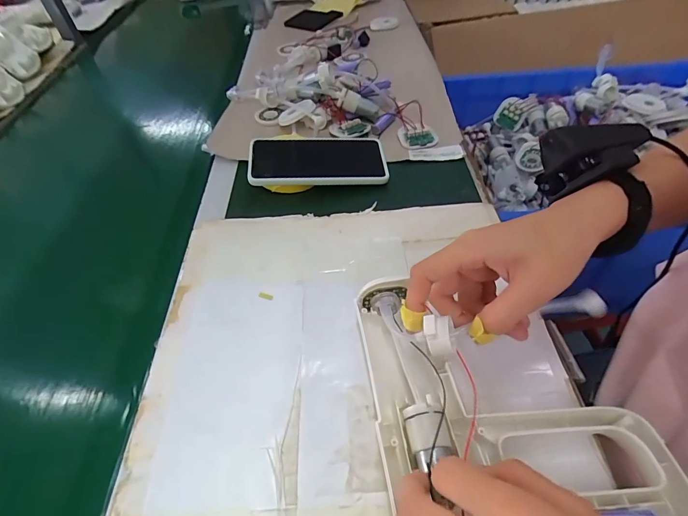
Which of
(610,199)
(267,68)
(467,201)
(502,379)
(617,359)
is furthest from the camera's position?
(267,68)

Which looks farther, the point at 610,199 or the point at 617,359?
the point at 617,359

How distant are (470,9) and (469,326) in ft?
3.336

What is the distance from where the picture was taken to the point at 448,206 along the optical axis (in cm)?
43.2

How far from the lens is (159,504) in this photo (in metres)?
0.257

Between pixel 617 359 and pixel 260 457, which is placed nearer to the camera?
pixel 260 457

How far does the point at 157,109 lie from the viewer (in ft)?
5.809

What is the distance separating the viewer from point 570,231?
24.6 centimetres

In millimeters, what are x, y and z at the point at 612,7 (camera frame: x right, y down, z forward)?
(583, -544, 833)

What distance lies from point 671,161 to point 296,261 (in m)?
0.326

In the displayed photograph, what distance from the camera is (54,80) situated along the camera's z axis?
0.880 metres

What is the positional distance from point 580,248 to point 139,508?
13.31 inches

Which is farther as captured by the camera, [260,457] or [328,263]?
[328,263]

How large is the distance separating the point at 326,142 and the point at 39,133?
739mm

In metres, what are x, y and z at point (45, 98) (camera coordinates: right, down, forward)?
(-0.668, -0.358, 0.858)

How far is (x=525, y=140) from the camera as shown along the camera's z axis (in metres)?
0.605

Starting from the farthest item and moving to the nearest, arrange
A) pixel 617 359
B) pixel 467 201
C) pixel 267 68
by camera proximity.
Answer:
pixel 267 68 > pixel 467 201 > pixel 617 359

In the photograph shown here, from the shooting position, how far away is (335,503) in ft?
0.827

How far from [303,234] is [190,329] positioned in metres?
0.151

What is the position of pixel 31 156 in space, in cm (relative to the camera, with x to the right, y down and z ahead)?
(-65.7, -21.3, 80.6)

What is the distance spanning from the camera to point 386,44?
76.7 cm

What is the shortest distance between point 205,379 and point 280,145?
1.001 ft

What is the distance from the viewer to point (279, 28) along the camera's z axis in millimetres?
845
